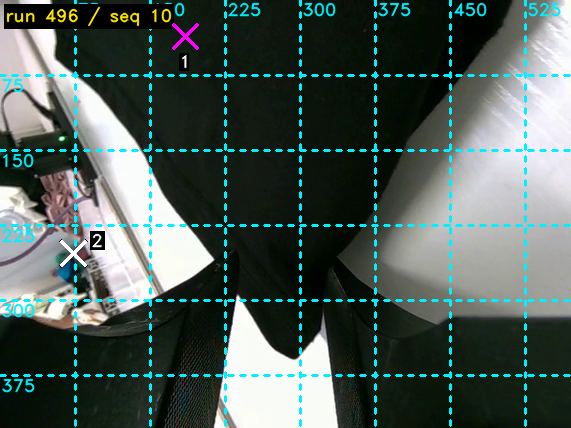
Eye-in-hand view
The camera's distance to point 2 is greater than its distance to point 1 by 273.5 cm.
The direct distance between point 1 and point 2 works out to 329.3 cm.
